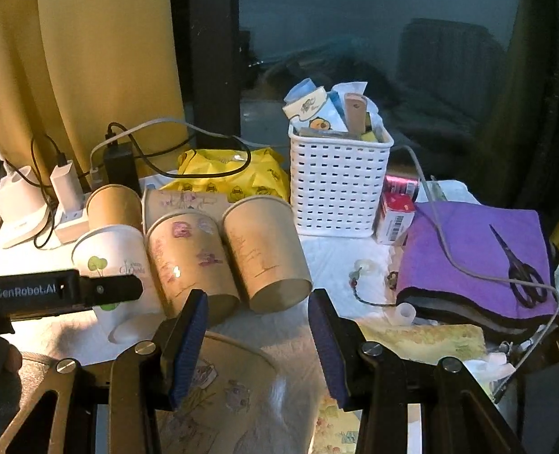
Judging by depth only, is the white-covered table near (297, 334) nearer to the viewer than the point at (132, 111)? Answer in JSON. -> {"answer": true}
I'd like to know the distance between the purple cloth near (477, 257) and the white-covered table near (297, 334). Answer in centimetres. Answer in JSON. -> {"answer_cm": 20.0}
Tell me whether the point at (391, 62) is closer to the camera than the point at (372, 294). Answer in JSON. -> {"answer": false}
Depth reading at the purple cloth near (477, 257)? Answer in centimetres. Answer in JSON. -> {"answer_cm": 23.4}
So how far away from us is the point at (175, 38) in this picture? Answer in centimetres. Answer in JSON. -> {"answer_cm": 28.0}
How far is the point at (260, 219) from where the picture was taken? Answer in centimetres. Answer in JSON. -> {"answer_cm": 23.2}
